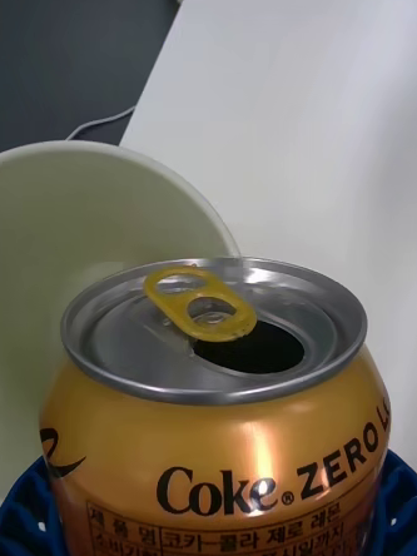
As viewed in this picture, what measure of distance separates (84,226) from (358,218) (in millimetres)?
305

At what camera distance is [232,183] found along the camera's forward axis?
54.7cm

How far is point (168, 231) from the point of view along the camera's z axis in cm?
35.4

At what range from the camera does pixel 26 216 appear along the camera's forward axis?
35.9cm

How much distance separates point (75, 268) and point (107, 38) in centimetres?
119.0

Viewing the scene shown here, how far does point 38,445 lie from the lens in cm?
34.7

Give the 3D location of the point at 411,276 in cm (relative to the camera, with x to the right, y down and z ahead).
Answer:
(22.4, -0.2, 53.6)

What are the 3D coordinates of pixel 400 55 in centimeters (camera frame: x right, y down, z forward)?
(23.1, -26.8, 58.8)

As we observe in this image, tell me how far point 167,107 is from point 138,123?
38 mm

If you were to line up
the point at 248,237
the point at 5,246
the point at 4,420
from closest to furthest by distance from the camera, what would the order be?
the point at 4,420
the point at 5,246
the point at 248,237

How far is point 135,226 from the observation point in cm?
38.6

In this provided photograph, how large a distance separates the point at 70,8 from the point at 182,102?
112.3cm

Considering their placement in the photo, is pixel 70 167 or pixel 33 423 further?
pixel 33 423

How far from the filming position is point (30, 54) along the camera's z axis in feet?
4.62

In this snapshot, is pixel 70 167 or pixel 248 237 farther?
pixel 248 237

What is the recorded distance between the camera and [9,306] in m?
0.42

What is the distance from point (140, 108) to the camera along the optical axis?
55.5cm
